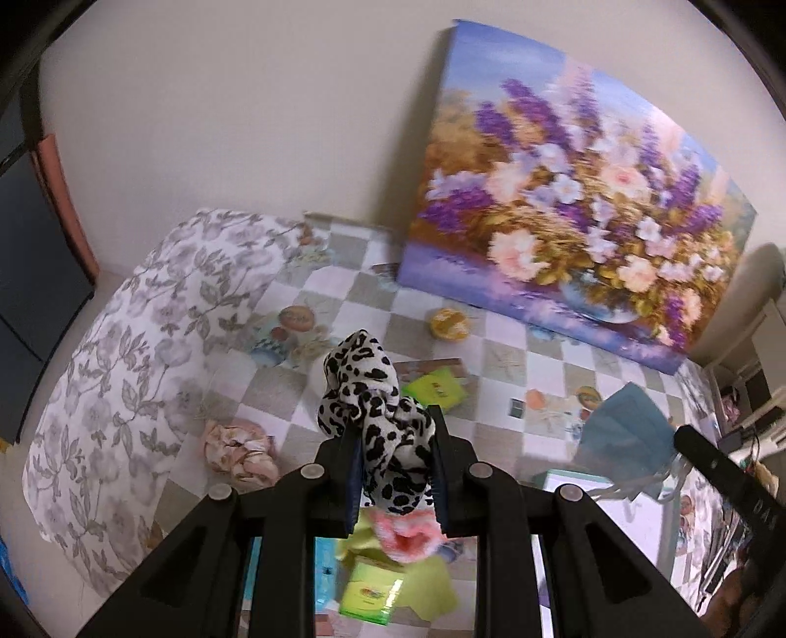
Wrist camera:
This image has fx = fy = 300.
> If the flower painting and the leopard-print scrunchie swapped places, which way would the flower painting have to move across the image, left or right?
left
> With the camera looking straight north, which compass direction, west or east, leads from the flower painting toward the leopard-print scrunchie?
west
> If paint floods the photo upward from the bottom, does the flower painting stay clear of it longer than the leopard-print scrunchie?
yes
